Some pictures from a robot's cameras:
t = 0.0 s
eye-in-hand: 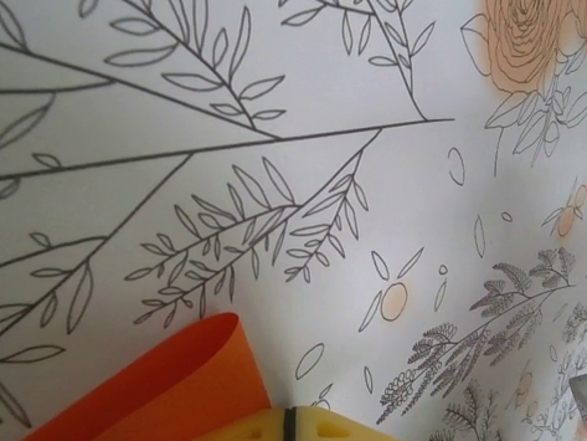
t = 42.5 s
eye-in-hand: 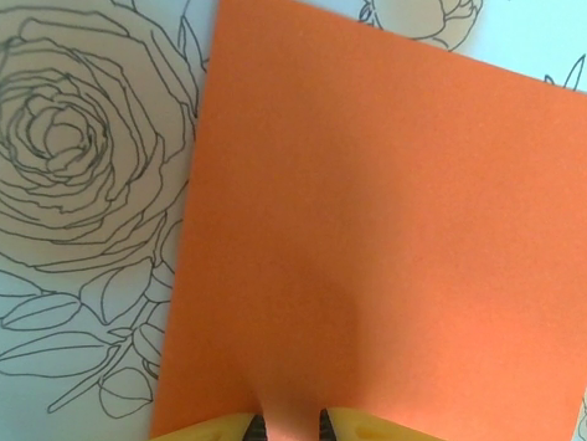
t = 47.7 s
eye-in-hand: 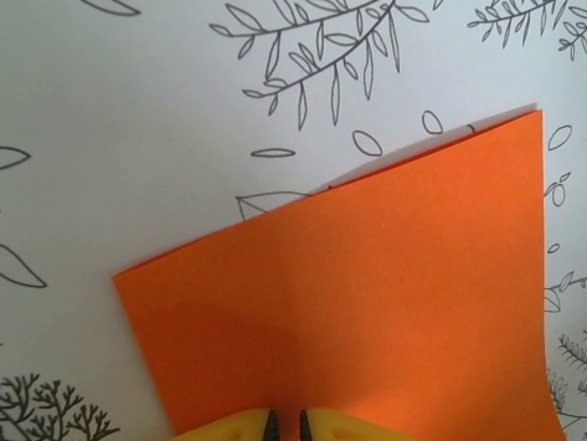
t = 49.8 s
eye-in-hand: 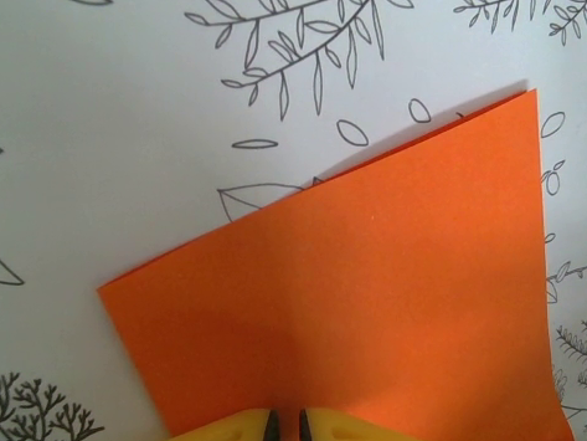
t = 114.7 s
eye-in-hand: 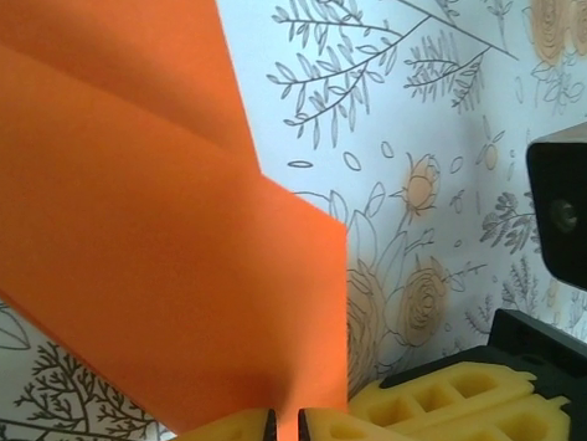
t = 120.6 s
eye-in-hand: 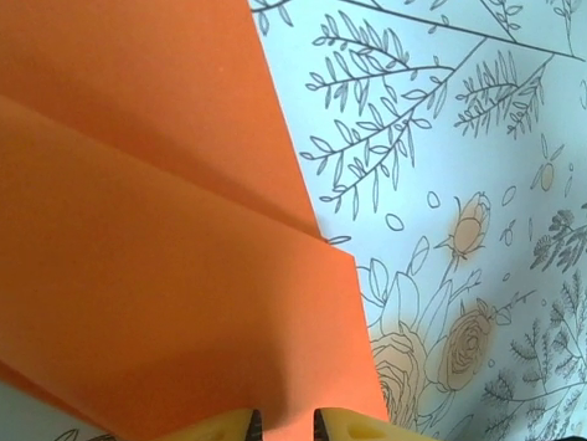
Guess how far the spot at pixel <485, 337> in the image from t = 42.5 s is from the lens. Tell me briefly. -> 4 inches, roughly.
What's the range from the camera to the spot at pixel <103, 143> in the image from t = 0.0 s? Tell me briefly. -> The spot at pixel <103, 143> in the image from t = 0.0 s sits about 2 inches away.
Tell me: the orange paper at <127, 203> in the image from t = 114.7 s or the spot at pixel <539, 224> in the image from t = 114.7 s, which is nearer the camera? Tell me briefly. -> The orange paper at <127, 203> in the image from t = 114.7 s, it seems.
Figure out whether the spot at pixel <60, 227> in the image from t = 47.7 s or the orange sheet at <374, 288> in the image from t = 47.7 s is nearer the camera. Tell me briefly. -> That would be the spot at pixel <60, 227> in the image from t = 47.7 s.
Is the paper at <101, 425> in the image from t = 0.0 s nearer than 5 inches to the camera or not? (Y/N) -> Y.
